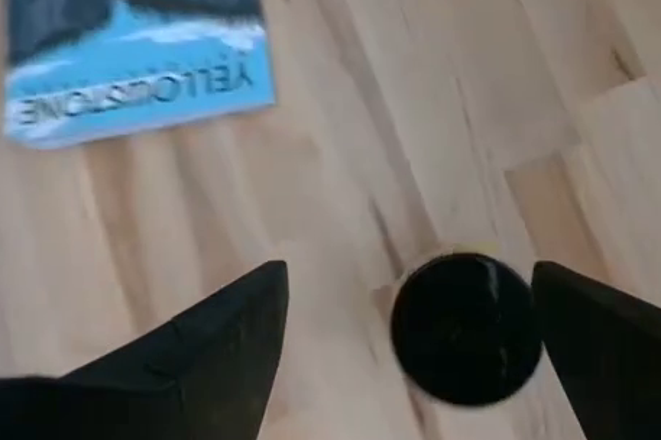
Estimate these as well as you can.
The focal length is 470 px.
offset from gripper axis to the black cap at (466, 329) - 0.7 inches right / 1.0 inches down
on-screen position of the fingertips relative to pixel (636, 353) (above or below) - above
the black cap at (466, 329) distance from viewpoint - 5.2 inches
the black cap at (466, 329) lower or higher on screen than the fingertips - lower
